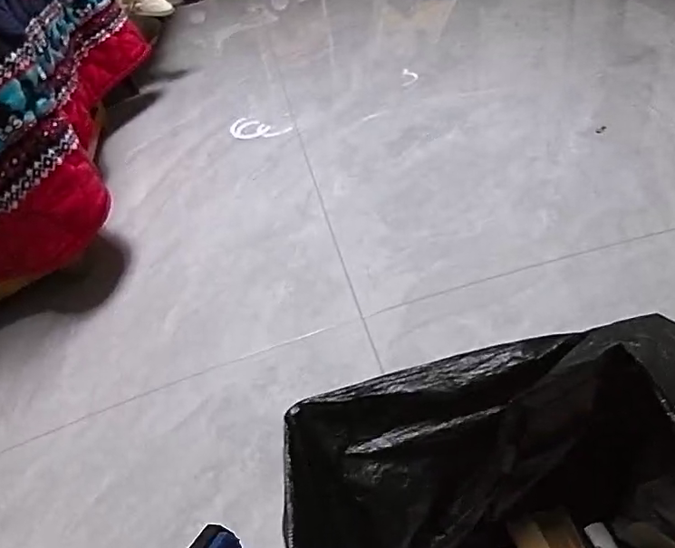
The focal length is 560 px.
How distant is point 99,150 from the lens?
1.315 metres

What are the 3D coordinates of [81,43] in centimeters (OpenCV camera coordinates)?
(-63.2, -56.7, 116.0)

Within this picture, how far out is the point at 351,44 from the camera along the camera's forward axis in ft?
4.854

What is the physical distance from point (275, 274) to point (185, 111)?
2.417ft

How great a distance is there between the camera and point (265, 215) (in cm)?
94.2

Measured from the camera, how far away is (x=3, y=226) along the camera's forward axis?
0.750 meters

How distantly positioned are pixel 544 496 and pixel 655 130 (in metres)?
0.859

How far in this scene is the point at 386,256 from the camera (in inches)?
31.89

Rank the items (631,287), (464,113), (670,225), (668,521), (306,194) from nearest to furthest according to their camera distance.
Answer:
(668,521) < (631,287) < (670,225) < (306,194) < (464,113)

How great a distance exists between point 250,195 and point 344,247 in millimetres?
254

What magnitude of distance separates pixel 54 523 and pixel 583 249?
0.812 m

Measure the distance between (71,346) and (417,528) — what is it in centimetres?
64.3

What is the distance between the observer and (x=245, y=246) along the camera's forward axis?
2.917ft

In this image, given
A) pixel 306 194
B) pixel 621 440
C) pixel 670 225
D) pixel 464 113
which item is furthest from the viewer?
pixel 464 113

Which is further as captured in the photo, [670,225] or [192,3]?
[192,3]

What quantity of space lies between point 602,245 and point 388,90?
0.652 m

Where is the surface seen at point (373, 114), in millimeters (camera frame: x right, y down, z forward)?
(63, -333, 1138)

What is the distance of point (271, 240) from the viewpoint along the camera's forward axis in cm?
89.0

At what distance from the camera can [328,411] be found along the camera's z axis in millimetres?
387

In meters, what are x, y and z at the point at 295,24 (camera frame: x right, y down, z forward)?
(-0.173, -0.817, 1.714)

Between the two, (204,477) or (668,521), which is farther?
(204,477)

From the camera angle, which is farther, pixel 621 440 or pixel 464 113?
pixel 464 113

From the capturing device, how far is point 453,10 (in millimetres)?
1611
